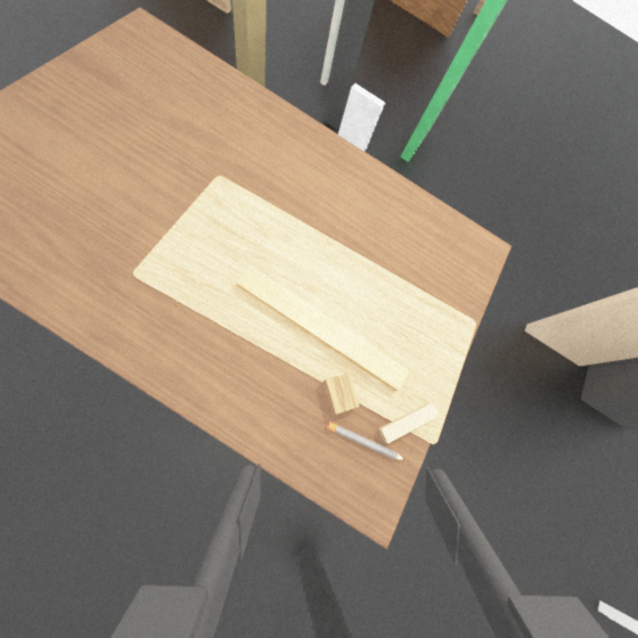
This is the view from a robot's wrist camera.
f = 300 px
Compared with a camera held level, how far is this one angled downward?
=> 70 degrees
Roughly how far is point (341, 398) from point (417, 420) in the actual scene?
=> 11 cm
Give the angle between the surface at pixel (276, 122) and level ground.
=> 0 degrees
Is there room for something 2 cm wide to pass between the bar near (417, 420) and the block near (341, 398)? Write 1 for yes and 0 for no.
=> 1
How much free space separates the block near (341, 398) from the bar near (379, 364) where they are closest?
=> 2 cm
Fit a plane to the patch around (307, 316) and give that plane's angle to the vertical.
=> 90 degrees
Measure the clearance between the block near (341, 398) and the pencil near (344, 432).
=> 1 cm
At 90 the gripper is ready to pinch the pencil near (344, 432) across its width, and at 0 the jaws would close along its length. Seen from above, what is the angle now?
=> 22 degrees
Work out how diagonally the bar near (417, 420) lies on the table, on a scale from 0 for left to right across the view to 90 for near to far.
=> 24 degrees
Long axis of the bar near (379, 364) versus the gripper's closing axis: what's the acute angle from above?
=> 31 degrees
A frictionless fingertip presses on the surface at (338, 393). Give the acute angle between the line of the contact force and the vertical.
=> 0 degrees
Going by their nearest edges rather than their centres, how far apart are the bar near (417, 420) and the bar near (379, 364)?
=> 4 cm
